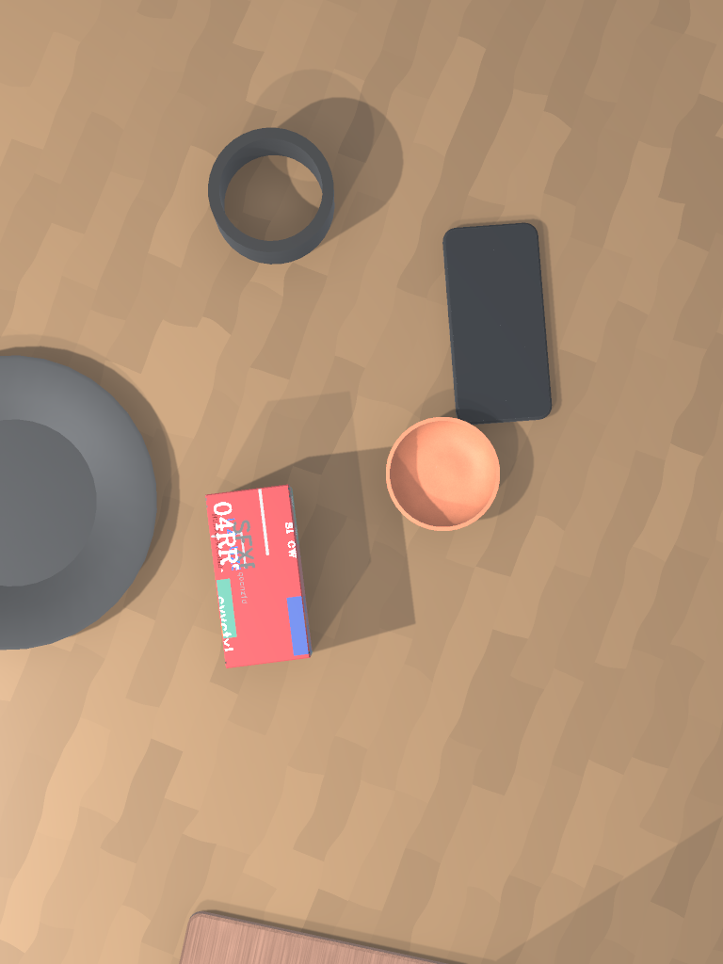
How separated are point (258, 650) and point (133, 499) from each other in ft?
0.52

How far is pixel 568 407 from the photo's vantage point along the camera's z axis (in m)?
1.24

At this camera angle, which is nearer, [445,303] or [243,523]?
[243,523]

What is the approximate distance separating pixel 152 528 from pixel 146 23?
15.33 inches

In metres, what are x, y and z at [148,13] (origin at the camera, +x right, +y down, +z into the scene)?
(-0.164, -0.360, 1.249)

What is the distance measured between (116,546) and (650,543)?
403 mm

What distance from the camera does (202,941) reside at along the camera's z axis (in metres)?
1.20

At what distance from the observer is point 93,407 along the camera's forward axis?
3.999 ft

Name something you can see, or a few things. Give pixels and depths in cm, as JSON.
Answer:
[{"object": "box", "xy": [259, 576], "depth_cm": 115.6}, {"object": "bowl", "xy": [442, 473], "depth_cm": 122.8}]

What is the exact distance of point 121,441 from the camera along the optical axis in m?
1.22

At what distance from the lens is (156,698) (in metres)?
1.22

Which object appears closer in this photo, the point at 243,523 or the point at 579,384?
the point at 243,523

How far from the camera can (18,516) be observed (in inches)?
48.19

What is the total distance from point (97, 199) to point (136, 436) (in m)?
0.19

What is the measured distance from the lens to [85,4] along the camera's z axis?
1.25m

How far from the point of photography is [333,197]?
3.935 ft

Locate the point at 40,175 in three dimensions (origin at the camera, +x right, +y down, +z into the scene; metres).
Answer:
(-0.245, -0.234, 1.242)
